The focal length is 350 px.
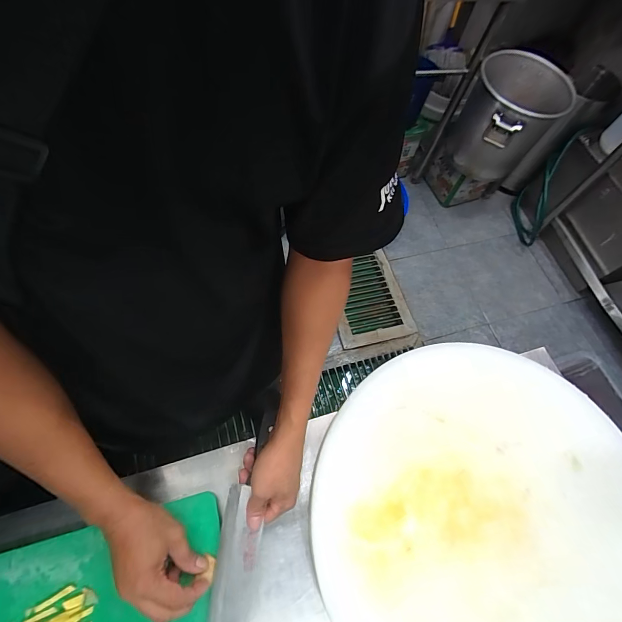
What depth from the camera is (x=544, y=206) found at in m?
1.404

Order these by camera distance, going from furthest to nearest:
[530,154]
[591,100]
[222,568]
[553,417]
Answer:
[530,154] > [591,100] > [553,417] > [222,568]

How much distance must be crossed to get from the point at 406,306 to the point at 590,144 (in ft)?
2.851

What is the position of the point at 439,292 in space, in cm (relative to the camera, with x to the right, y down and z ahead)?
(53.6, -7.6, 147.0)

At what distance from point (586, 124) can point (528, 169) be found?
0.256 metres

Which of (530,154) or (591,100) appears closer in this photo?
(591,100)

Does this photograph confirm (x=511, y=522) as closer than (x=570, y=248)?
Yes

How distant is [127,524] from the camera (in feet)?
1.162

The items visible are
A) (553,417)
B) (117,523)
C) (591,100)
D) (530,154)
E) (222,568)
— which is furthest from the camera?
(530,154)

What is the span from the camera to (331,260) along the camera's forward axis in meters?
0.377

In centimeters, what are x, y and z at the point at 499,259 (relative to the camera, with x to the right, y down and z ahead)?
(81.0, -22.1, 151.4)

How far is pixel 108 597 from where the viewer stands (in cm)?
38.1

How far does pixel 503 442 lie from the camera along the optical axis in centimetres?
46.0

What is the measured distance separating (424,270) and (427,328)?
0.940 feet

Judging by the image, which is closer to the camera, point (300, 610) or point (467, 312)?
point (300, 610)

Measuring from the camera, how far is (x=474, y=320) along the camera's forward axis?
1.421 metres

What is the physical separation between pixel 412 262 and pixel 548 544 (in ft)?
4.142

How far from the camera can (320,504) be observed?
412mm

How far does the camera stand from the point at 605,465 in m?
0.445

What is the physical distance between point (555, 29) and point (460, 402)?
5.140ft

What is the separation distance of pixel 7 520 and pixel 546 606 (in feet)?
2.015

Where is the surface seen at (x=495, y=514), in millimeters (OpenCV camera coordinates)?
(220, 243, 421)

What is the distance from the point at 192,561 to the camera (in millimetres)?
386
